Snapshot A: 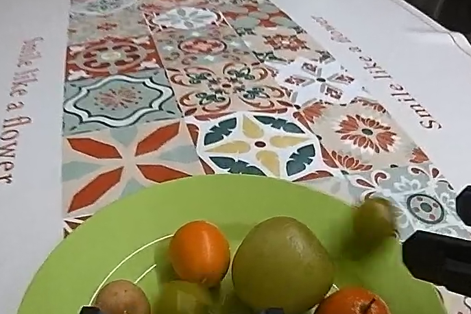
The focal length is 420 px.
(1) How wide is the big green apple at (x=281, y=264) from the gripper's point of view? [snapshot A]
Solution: Probably around 0.045 meters.
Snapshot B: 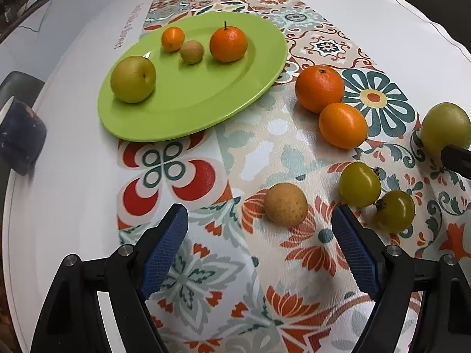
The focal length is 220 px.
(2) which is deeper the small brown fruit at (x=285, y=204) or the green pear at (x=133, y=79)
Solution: The green pear is the farther one.
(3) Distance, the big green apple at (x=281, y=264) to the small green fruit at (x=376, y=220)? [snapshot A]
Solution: Best guess: 0.073 meters.
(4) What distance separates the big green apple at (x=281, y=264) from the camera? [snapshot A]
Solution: 0.182 meters or so.
